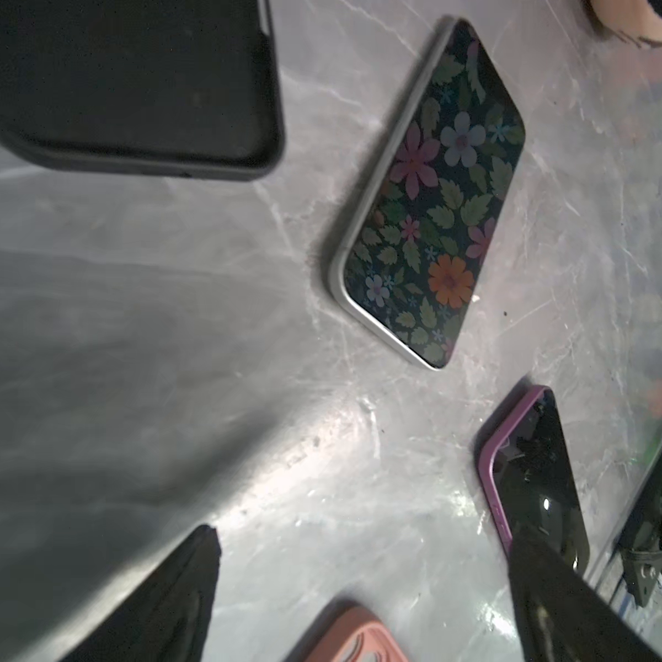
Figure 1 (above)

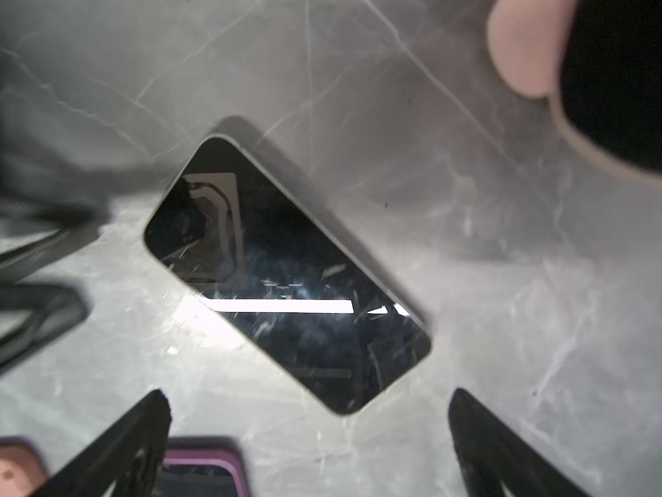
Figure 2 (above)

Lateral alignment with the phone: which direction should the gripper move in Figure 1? right
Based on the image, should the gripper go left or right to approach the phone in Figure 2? left
